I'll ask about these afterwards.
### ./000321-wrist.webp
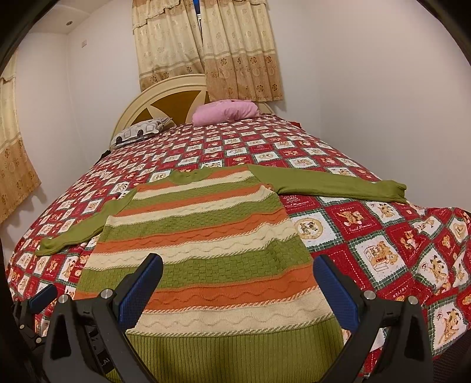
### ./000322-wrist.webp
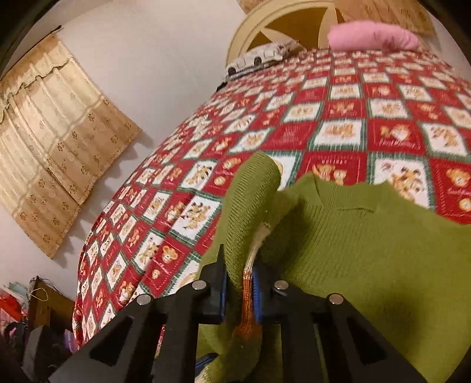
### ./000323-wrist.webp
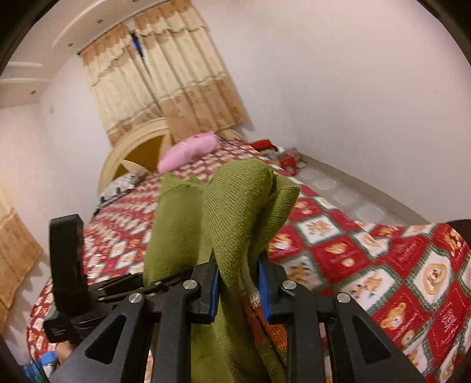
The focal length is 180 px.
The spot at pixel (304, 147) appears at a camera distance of 1.86 meters.
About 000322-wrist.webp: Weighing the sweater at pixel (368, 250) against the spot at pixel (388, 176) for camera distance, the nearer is the sweater at pixel (368, 250).
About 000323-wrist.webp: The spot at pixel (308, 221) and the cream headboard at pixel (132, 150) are 1.92 meters apart.
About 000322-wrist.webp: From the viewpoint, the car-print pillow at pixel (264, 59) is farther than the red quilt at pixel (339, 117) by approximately 0.65 meters.
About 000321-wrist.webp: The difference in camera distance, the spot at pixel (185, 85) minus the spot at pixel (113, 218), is 1.14 meters.
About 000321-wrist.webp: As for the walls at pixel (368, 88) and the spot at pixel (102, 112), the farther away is the spot at pixel (102, 112).
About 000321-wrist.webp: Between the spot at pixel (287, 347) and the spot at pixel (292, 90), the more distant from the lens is the spot at pixel (292, 90).
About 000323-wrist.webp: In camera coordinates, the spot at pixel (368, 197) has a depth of 1.13 meters.
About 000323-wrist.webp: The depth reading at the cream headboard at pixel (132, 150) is 1.68 meters.
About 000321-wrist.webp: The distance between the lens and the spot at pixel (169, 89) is 1.51 meters.
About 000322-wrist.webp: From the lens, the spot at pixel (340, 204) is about 0.16 meters away.
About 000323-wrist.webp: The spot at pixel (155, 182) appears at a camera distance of 1.34 meters.
